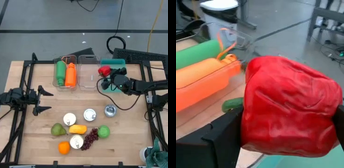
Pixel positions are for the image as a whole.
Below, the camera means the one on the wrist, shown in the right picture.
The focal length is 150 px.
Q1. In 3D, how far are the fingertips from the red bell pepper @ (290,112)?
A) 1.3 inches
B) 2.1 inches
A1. A)

